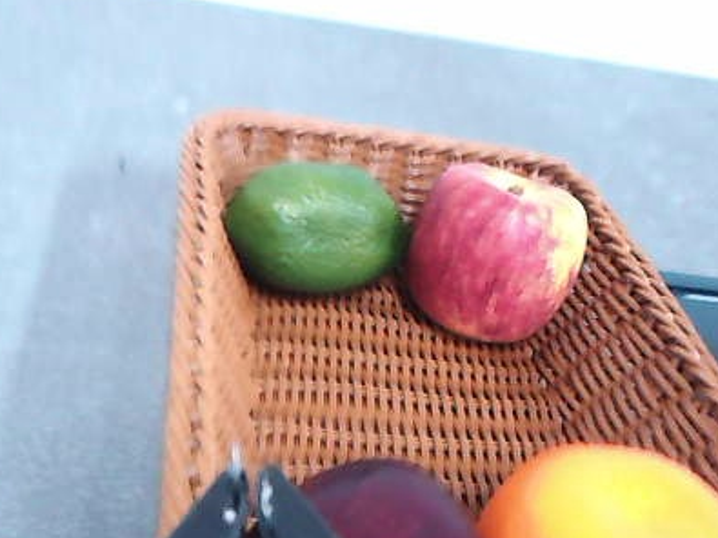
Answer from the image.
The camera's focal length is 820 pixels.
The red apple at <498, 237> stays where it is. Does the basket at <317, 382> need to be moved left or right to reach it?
Right.

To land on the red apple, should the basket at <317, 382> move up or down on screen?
Up.

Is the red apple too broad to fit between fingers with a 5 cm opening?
Yes.

